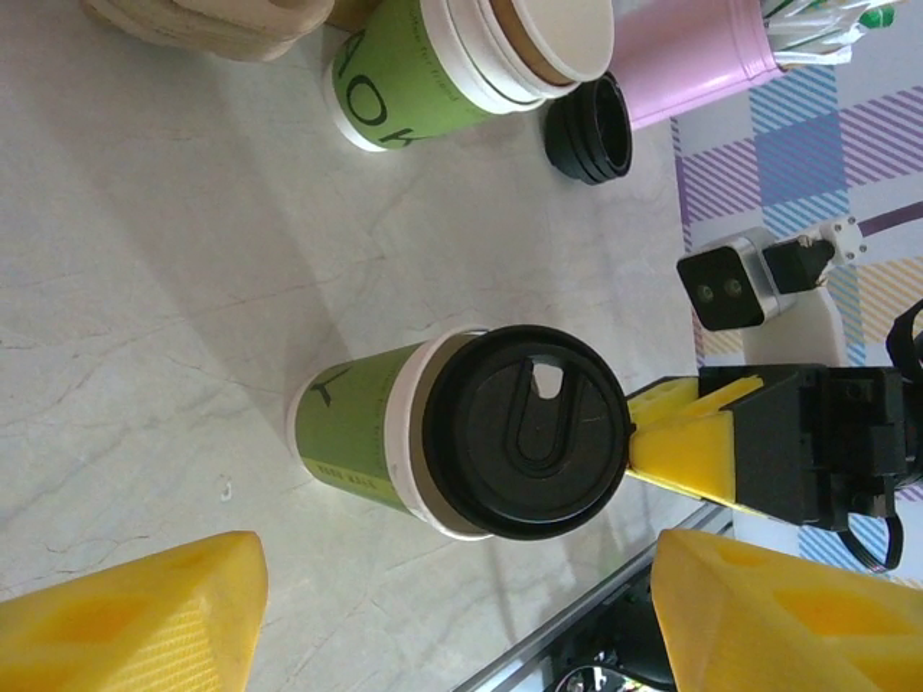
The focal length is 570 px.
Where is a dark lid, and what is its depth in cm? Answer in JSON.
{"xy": [527, 464], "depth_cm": 22.2}
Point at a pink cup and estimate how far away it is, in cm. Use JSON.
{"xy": [687, 54], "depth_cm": 47.7}
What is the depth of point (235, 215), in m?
0.281
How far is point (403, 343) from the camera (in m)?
0.353
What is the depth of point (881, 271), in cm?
61.2
